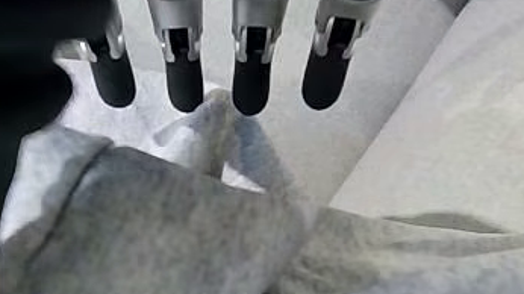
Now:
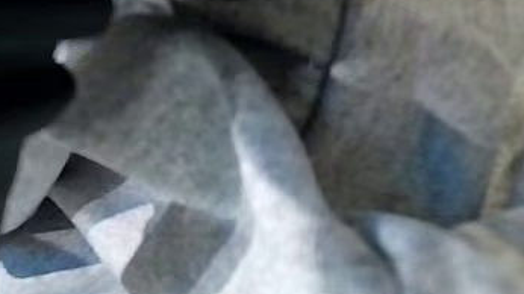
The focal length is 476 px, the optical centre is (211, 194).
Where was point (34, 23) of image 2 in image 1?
on the gripper
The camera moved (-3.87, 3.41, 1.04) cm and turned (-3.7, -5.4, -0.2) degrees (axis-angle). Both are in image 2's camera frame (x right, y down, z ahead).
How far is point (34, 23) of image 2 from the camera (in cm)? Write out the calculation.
Same point in image 1: it moves with the camera, so can't triangulate
Estimated depth ≈ 5.5 cm
